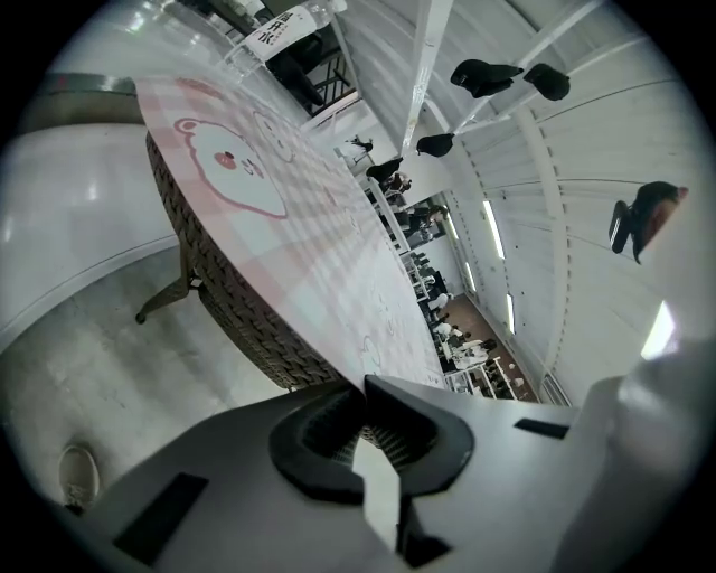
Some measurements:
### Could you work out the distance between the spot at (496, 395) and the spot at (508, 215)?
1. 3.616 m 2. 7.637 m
1.

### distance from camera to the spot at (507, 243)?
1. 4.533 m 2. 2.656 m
2.

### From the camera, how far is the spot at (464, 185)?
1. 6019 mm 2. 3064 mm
2.

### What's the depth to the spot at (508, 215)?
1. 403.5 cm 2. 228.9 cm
2.

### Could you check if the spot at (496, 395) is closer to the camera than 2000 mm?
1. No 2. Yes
1.

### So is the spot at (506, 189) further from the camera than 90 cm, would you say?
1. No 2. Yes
2.

